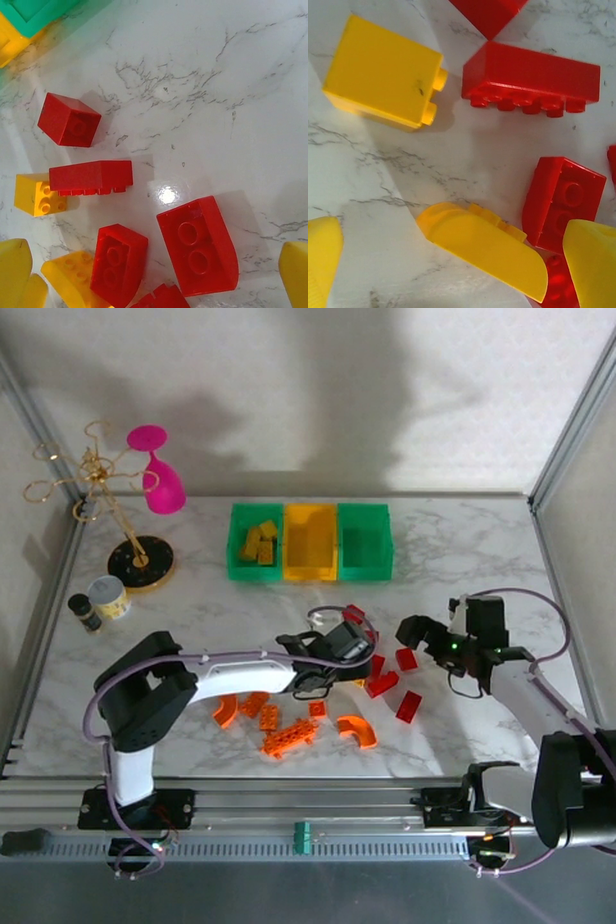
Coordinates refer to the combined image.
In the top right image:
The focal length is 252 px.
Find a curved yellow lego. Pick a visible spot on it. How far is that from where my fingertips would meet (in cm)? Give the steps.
Where the fingertips would meet: at (452, 231), depth ≈ 9.5 cm
Curved yellow lego: at (483, 246), depth ≈ 10.7 cm
Forward = object depth - fingertip depth = 10.7 - 9.5 = 1.2 cm
Right of the fingertips ≈ 1.3 cm
Down from the fingertips ≈ 1.0 cm
Distance = sqrt(forward^2 + right^2 + down^2) = sqrt(1.2^2 + 1.3^2 + 1.0^2) = 2.0 cm
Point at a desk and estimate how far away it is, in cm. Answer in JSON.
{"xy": [374, 174], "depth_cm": 12.4}
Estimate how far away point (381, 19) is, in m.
0.127
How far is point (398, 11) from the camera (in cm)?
12.9
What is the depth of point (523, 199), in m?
0.148
